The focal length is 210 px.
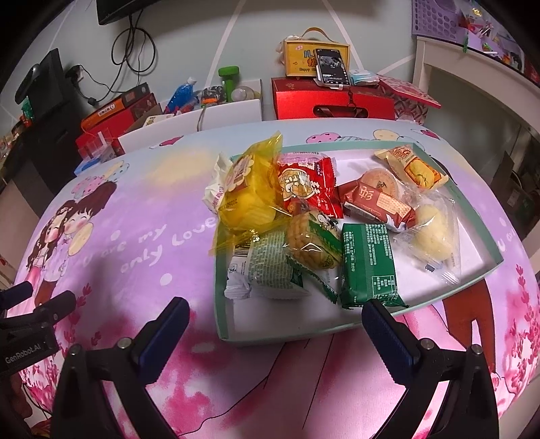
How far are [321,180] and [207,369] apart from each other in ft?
0.66

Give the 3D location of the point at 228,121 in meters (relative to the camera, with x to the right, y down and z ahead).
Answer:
(-0.106, -0.275, 0.428)

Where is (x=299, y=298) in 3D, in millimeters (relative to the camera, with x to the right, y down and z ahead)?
(21, 50, 164)

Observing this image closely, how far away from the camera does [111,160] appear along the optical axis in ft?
1.32

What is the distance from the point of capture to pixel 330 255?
0.15 m

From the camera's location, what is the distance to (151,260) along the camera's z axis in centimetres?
20.2

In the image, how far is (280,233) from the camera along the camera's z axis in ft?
0.56

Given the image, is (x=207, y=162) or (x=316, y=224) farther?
(x=207, y=162)

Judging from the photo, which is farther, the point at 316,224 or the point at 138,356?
the point at 316,224

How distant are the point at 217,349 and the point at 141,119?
2.391 ft

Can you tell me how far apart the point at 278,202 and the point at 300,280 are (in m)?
0.06

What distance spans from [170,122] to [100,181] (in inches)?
8.77

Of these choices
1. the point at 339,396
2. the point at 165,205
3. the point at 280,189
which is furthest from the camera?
the point at 165,205

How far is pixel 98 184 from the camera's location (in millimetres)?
330

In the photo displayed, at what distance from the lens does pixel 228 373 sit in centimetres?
13.3

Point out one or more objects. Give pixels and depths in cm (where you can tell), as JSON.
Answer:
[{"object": "tray", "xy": [486, 270]}, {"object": "green packet", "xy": [368, 263], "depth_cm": 15.0}]

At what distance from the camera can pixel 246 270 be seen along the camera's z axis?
6.19 inches

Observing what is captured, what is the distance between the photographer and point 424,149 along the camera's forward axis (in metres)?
0.28
